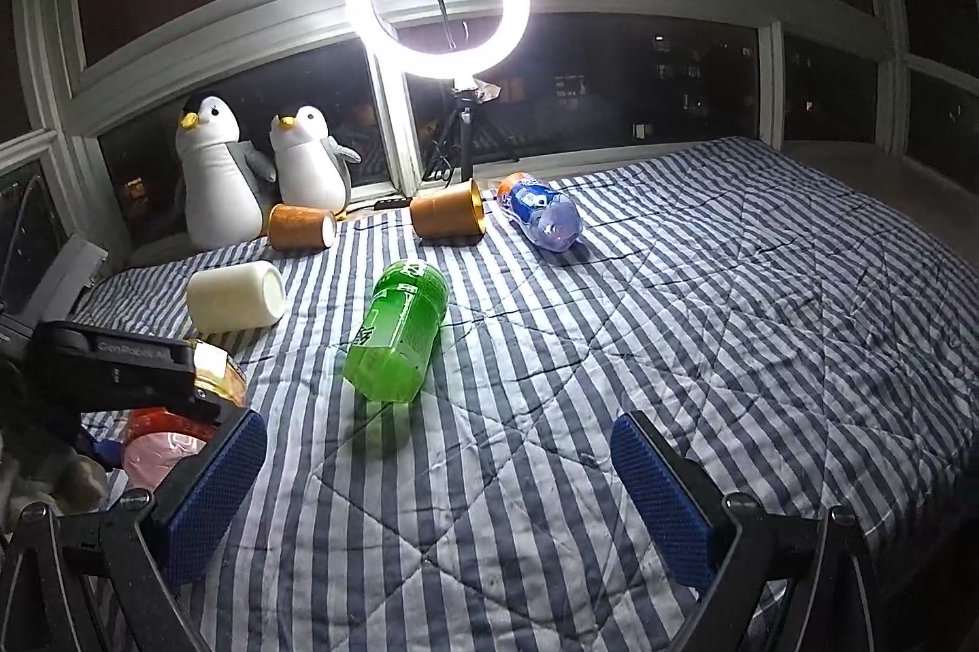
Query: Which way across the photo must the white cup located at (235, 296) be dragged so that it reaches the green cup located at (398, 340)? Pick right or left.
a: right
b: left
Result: a
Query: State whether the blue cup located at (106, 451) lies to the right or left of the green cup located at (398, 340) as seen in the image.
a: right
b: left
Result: b
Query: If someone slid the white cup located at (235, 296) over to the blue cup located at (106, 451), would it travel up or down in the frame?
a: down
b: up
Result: a
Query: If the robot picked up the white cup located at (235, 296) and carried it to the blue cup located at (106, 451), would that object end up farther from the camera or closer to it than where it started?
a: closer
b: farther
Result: a
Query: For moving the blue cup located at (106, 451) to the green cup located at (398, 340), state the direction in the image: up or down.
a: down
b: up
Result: b
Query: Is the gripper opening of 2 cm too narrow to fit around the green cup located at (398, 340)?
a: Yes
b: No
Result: a
